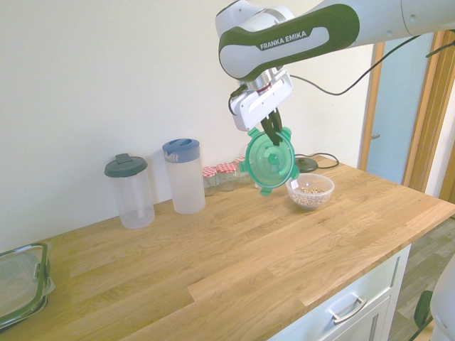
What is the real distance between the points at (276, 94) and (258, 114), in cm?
7.8
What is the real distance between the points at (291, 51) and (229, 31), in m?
0.13
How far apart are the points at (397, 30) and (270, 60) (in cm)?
18.4
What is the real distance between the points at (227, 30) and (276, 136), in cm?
28.9
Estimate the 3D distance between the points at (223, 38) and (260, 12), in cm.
10.2
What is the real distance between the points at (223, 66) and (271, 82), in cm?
19.7
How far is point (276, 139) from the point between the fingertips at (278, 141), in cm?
2.1
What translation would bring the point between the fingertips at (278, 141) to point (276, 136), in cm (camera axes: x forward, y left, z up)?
-2.5, 1.0, 1.1
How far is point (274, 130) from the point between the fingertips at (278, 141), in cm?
4.4
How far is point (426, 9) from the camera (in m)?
0.34
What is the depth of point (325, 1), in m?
0.40
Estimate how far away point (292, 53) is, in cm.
44.6
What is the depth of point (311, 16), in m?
0.40
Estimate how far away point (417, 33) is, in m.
0.38
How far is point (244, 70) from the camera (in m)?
0.51
